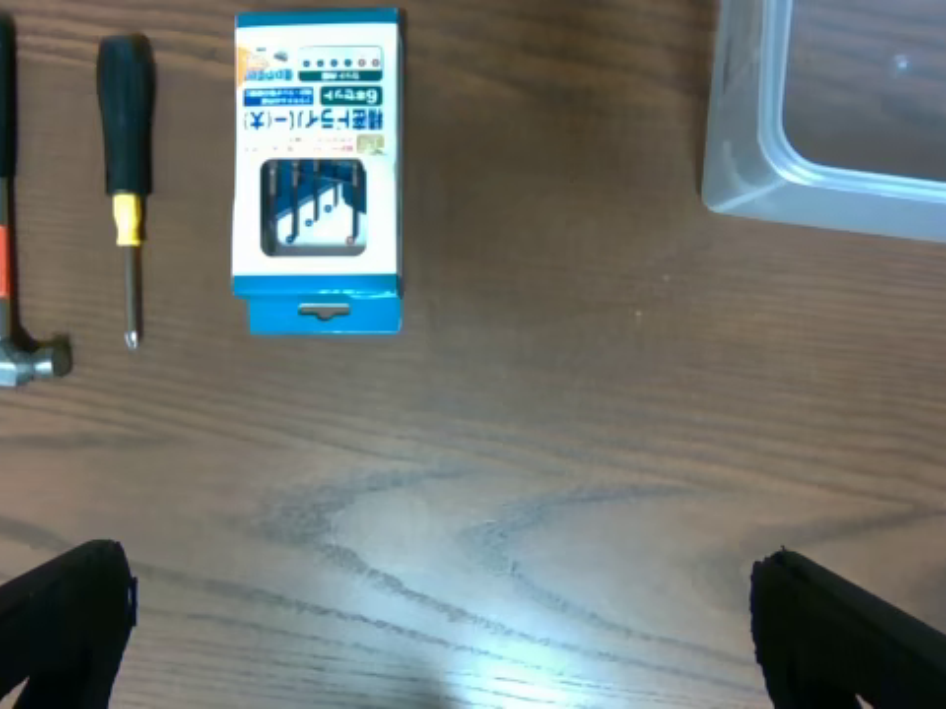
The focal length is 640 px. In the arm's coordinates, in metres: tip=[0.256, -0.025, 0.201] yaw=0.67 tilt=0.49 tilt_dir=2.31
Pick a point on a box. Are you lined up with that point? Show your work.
Box: at (318, 58)
Spot straight below the gripper: (457, 440)
Gap right in the image ≈ -0.065 m
Gap up in the image ≈ 0.176 m
Image right, in the arm's axes = (cos(yaw), sin(yaw)) = (cos(0.67), sin(0.67)) = (0.784, 0.621)
Image up, in the arm's axes = (-sin(yaw), cos(yaw)) = (-0.621, 0.784)
Move = gap right × image right + gap up × image up = -0.065 × (0.784, 0.621) + 0.176 × (-0.621, 0.784) = (-0.160, 0.098) m
New position = tip + move = (0.256, -0.025) + (-0.160, 0.098) = (0.096, 0.073) m
Distance to move = √((-0.160)² + 0.098²) = 0.188 m
Lined up (within 0.02 m)? 0.188 ≥ 0.02, so no
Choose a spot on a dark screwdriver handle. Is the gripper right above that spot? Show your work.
Dark screwdriver handle: at (127, 58)
Spot straight below the gripper: (457, 440)
Gap right in the image ≈ -0.161 m
Gap up in the image ≈ 0.184 m
Image right, in the arm's axes = (cos(yaw), sin(yaw)) = (cos(0.67), sin(0.67)) = (0.784, 0.621)
Image up, in the arm's axes = (-sin(yaw), cos(yaw)) = (-0.621, 0.784)
Move = gap right × image right + gap up × image up = -0.161 × (0.784, 0.621) + 0.184 × (-0.621, 0.784) = (-0.240, 0.044) m
New position = tip + move = (0.256, -0.025) + (-0.240, 0.044) = (0.016, 0.019) m
Distance to move = √((-0.240)² + 0.044²) = 0.244 m
Lined up (within 0.02 m)? 0.244 ≥ 0.02, so no
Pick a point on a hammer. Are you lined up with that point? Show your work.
Hammer: at (8, 365)
Spot straight below the gripper: (457, 440)
Gap right in the image ≈ -0.218 m
Gap up in the image ≈ 0.035 m
Image right, in the arm's axes = (cos(yaw), sin(yaw)) = (cos(0.67), sin(0.67)) = (0.784, 0.621)
Image up, in the arm's axes = (-sin(yaw), cos(yaw)) = (-0.621, 0.784)
Move = gap right × image right + gap up × image up = -0.218 × (0.784, 0.621) + 0.035 × (-0.621, 0.784) = (-0.193, -0.108) m
New position = tip + move = (0.256, -0.025) + (-0.193, -0.108) = (0.063, -0.133) m
Distance to move = √((-0.193)² + (-0.108)²) = 0.221 m
Lined up (within 0.02 m)? 0.221 ≥ 0.02, so no
